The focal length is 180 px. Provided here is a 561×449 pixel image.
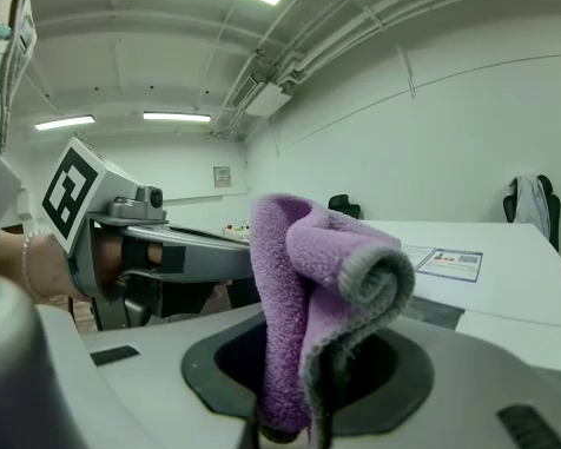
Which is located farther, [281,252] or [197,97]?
[197,97]

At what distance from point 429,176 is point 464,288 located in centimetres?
179.7

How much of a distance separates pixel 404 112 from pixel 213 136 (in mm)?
4357

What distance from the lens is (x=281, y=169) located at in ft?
11.26

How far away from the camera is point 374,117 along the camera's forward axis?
5.380 ft

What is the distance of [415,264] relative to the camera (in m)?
0.12

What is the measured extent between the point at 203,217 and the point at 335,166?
140.82 inches

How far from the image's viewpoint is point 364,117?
1.75 metres

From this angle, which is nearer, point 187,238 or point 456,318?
point 456,318

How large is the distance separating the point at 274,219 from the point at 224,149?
521.8 centimetres

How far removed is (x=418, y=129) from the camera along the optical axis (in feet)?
4.11

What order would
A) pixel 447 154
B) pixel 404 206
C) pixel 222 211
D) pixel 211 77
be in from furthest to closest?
pixel 222 211, pixel 211 77, pixel 404 206, pixel 447 154

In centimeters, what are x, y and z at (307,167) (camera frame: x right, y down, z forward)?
(41.2, -91.5, 277.2)

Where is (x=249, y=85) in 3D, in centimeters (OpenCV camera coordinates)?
(-56.0, -211.6, 234.5)

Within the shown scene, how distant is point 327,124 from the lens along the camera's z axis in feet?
7.44

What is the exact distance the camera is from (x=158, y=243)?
0.385 feet

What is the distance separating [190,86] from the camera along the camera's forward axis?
9.112 feet

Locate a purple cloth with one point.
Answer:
(321,271)
